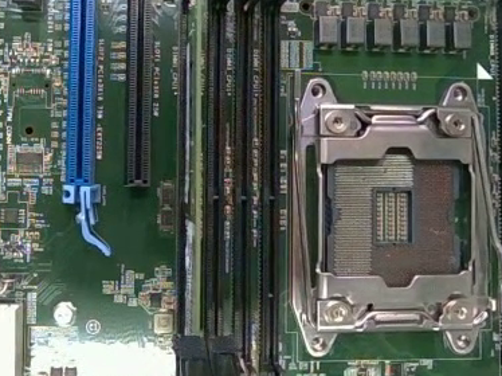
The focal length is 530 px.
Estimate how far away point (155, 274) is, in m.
0.193
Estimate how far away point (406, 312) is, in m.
0.194
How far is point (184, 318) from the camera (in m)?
0.191
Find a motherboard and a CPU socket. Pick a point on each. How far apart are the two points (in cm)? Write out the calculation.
Motherboard: pixel (114, 102), depth: about 19.6 cm
CPU socket: pixel (393, 241), depth: about 19.7 cm
Gap across the image: about 11.6 cm
Depth gap = 19.7 - 19.6 = 0.1 cm
Straight-line distance = sqrt(gap across the image^2 + depth gap^2) = sqrt(11.6^2 + 0.1^2) = 11.6 cm
